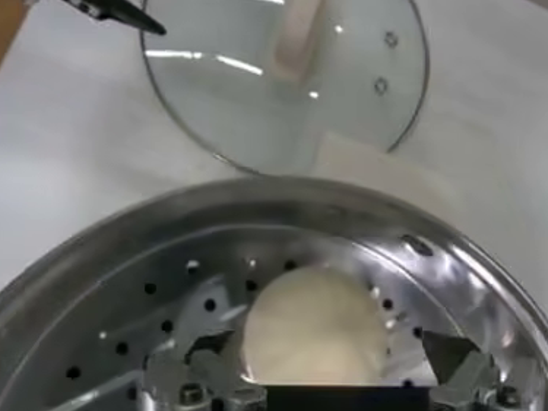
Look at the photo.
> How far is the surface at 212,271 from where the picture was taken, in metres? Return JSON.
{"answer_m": 0.277}
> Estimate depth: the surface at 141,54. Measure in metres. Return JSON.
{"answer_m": 0.451}
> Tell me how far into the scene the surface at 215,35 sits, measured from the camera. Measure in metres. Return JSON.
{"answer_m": 0.464}
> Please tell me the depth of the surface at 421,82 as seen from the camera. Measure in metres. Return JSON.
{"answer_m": 0.474}
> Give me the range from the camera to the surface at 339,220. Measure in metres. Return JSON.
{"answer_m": 0.279}
